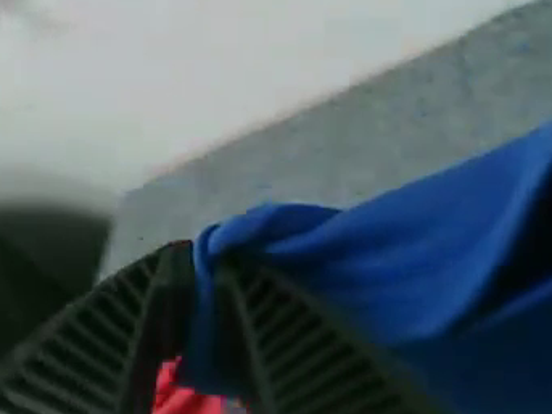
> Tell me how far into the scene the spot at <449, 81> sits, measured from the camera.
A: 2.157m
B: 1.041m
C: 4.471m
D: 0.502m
D
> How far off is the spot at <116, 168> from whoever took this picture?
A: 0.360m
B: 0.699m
B
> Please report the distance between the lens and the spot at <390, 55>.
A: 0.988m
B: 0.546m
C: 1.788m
B
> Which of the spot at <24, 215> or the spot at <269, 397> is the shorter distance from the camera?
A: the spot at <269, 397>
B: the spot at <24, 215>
A
